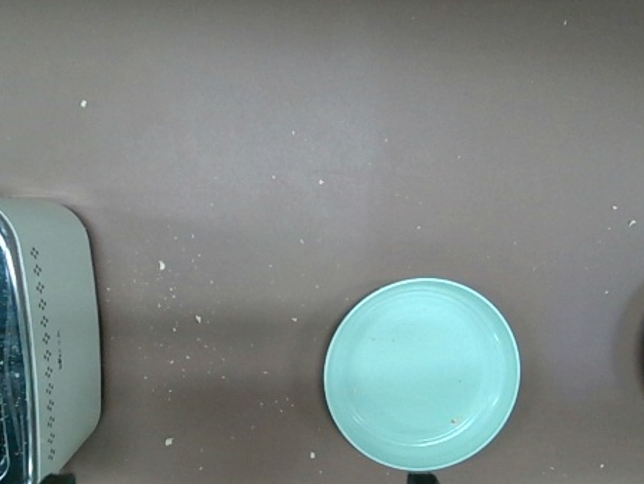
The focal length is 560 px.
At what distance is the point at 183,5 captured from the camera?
54.8 centimetres

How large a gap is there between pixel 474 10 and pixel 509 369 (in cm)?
36.1

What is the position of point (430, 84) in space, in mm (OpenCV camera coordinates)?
(106, -156, 575)

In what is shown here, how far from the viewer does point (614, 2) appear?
23.21 inches

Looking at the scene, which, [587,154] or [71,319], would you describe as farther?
[587,154]

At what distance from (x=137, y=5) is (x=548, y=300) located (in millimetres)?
510

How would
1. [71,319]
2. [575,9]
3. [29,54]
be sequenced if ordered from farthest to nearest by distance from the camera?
1. [575,9]
2. [29,54]
3. [71,319]

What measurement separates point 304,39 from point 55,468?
44.9 centimetres

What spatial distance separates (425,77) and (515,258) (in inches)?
8.09

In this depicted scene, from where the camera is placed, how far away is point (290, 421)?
574 mm

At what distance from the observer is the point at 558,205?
59.2 cm

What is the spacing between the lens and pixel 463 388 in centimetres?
58.4

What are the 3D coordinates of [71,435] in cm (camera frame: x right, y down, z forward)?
(-21.4, 16.5, 45.1)

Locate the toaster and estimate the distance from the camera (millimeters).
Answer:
[49, 342], 412 millimeters

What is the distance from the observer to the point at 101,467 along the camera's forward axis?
0.557 meters

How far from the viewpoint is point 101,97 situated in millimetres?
544

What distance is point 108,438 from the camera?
0.556 metres

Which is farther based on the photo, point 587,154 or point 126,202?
point 587,154
